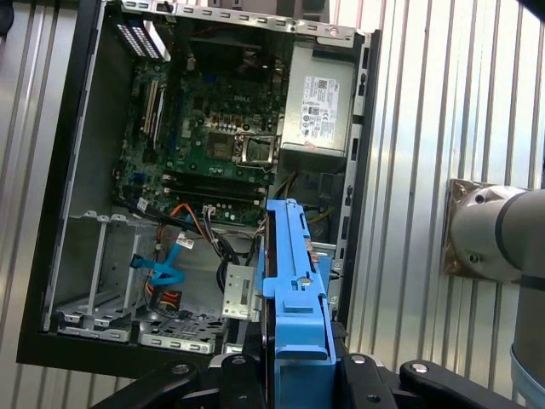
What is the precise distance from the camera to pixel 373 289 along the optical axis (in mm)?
553

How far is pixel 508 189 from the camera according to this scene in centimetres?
50.8

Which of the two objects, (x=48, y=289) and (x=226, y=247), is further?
(x=226, y=247)

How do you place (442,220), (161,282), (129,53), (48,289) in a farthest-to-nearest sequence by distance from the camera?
(442,220) > (129,53) > (161,282) > (48,289)

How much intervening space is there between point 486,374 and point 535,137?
40.4 centimetres

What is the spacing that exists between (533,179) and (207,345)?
585 millimetres

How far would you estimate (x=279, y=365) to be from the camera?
0.380ft

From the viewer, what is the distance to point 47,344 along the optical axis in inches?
14.50

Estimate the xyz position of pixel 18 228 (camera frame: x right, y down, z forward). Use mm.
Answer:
(-415, 34, 550)

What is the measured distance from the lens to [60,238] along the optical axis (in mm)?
380

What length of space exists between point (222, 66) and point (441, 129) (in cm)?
37.6

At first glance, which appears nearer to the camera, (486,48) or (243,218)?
(243,218)

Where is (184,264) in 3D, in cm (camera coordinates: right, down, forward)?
(-13.8, 9.0, 54.1)

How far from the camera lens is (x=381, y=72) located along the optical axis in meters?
0.574

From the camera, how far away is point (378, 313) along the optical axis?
0.550 metres

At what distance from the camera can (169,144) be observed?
20.65 inches

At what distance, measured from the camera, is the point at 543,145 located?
22.41 inches

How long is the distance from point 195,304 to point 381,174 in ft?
1.218

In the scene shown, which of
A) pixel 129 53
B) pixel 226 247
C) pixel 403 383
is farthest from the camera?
pixel 129 53

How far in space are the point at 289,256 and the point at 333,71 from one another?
12.19 inches

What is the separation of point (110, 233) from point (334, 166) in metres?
0.368

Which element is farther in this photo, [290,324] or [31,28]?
[31,28]

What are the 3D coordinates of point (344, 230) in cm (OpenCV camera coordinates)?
(8.4, 2.5, 38.6)
